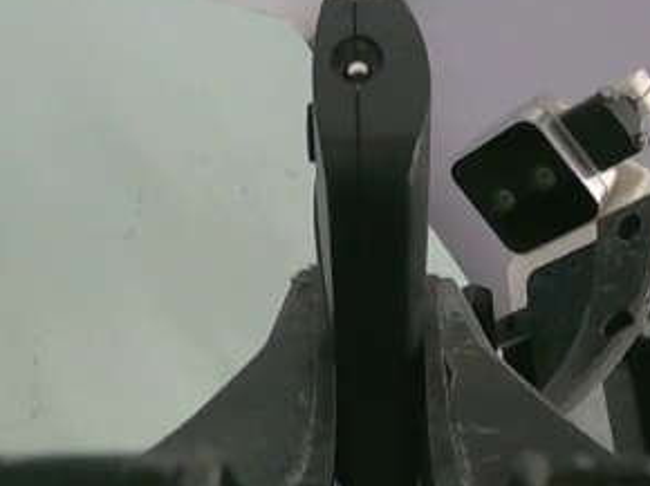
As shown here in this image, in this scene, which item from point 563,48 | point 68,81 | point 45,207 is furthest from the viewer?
point 563,48

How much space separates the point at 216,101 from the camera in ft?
2.391

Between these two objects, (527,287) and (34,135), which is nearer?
(527,287)

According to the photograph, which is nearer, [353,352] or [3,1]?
[353,352]

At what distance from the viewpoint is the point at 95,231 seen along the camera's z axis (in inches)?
21.10

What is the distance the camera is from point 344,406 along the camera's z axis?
104 mm

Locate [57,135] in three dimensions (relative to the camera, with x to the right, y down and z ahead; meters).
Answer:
(-0.170, -0.070, 0.571)

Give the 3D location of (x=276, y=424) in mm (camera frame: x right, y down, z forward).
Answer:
(-5, 18, 89)

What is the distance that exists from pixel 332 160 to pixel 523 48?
0.809 m

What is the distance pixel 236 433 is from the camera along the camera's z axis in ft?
0.287

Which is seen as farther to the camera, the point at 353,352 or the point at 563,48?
the point at 563,48

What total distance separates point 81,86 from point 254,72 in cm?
22.1

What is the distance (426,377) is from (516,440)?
0.019 metres

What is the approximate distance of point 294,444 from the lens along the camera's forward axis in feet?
0.276

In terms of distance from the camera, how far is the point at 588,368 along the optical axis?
8.06 inches

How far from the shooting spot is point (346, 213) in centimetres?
9.2

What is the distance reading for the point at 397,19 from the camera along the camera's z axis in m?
0.098

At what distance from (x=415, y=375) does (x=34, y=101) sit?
1.721 ft

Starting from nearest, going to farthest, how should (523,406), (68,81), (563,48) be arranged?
(523,406) < (68,81) < (563,48)

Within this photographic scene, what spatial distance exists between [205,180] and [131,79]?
10.0cm

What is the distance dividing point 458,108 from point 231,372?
46.6 cm

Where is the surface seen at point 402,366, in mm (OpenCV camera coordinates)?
(9, 14, 103)

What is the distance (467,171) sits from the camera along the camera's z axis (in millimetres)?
296
